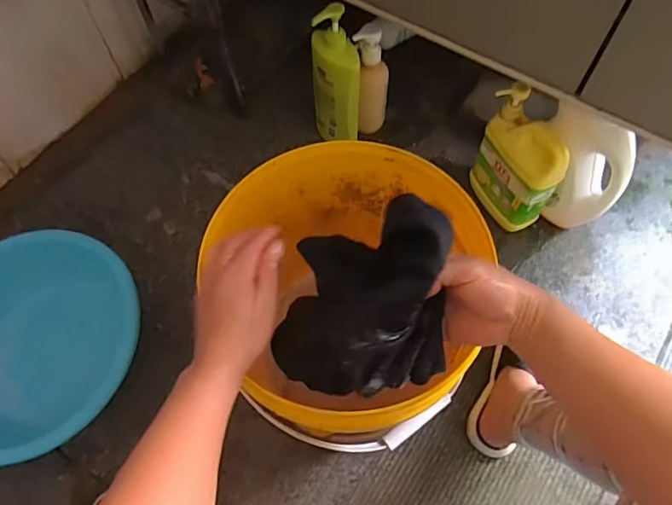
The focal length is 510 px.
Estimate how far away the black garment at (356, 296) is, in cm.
40.3
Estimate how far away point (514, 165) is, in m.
0.826
